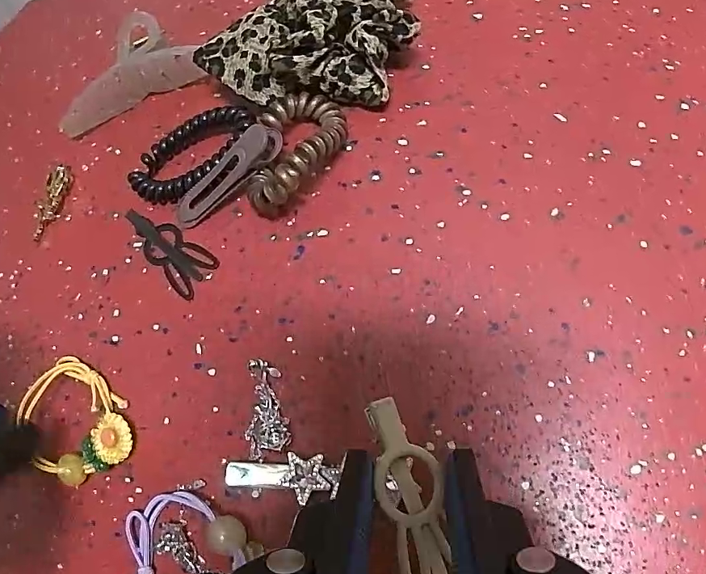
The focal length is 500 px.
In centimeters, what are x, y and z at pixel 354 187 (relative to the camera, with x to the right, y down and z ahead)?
(0.0, -4.0, 19.8)

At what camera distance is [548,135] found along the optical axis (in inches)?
7.48

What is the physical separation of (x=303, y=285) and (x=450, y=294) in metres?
0.054

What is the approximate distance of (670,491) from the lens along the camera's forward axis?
0.130 metres

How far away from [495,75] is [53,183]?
239mm

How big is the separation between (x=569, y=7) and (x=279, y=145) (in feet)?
0.566

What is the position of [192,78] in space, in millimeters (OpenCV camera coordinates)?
(-88, -114, 246)

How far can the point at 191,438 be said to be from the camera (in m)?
0.174

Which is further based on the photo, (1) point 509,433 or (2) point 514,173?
(2) point 514,173

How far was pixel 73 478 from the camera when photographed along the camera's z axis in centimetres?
17.3

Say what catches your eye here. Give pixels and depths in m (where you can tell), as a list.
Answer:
- star clip [283,477]: 0.152 m
- gold brooch [52,199]: 0.241 m
- beige hair clip [410,509]: 0.117 m
- black bow clip [174,251]: 0.204 m
- leopard scrunchie [313,24]: 0.187 m
- yellow tie [111,438]

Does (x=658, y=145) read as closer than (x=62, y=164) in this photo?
Yes

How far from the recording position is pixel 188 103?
246 millimetres

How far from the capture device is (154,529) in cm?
16.2

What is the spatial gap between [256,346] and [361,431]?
0.051m

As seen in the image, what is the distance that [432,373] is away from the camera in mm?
163

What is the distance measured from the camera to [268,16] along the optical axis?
0.208 meters

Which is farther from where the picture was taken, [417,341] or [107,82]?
[107,82]
